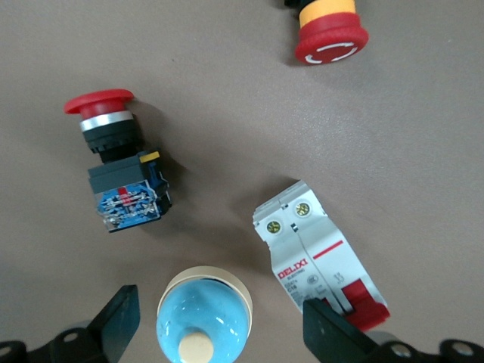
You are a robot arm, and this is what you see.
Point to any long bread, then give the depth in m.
This photo doesn't show any long bread.
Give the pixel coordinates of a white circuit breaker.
x=322, y=260
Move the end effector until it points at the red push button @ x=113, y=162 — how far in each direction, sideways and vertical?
Left by 0.062 meters, up by 0.071 meters
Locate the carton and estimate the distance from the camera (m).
I can't find the carton in this picture.
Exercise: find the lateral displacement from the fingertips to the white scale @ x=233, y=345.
This image doesn't seem to have a white scale in it.
